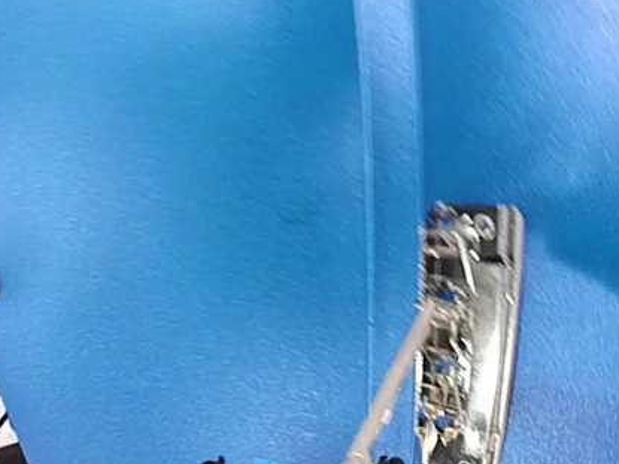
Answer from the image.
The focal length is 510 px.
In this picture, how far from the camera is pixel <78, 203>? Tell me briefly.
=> Close to 20 centimeters.
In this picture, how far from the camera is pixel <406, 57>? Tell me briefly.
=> Close to 16 centimeters.
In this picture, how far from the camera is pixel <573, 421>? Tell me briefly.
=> Close to 14 centimeters.
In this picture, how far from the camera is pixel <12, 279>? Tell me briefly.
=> Close to 23 centimeters.
